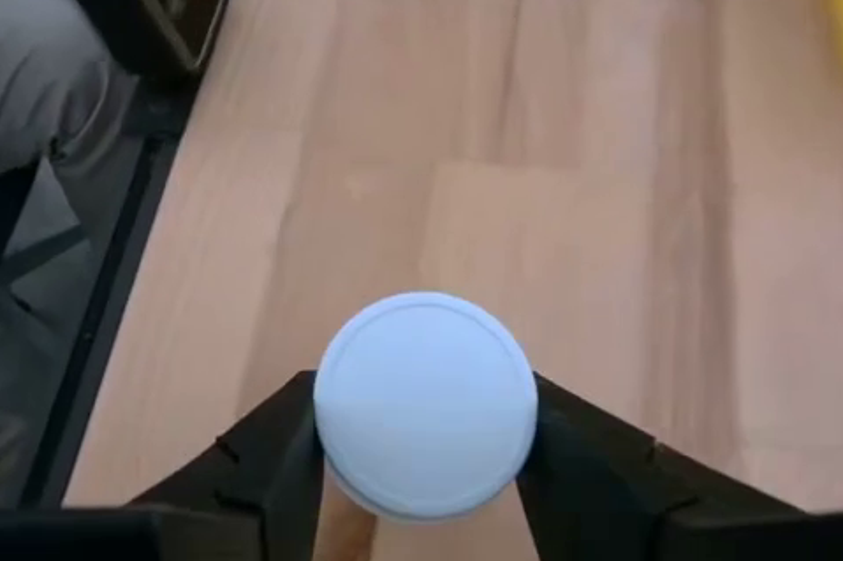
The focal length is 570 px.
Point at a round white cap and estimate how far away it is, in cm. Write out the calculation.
Location: (423, 393)
Edges: (425, 292), (425, 519)
Size in the image = 519 - 292 = 227 px
Real size ≈ 3.8 cm
Depth = focal length × real size / size in the image = 570 × 3.8 / 227 = 9.5 cm
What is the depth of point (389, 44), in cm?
21.5
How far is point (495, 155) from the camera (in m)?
0.194
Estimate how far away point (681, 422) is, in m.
0.160
